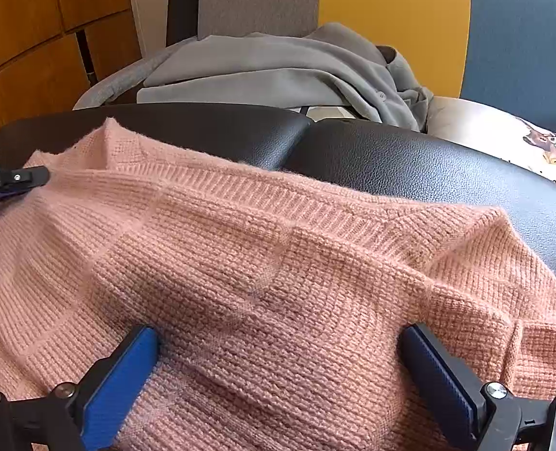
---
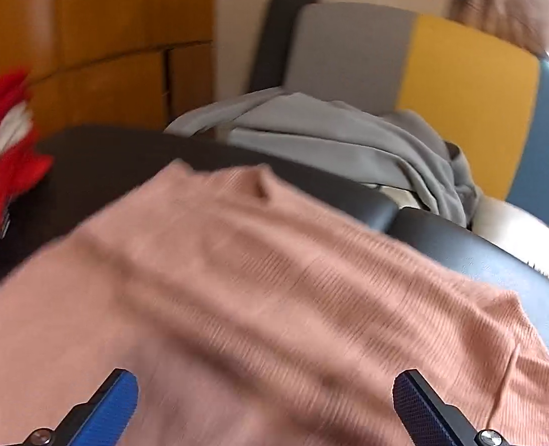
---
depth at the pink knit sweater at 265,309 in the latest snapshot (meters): 0.193
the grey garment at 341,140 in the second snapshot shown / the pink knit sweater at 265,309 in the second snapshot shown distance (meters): 0.555
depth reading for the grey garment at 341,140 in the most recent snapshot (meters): 0.666
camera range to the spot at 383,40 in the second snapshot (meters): 0.740
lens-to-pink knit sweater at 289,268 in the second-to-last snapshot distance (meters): 0.104
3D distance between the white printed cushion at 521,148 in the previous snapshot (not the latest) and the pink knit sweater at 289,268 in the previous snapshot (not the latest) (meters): 0.542
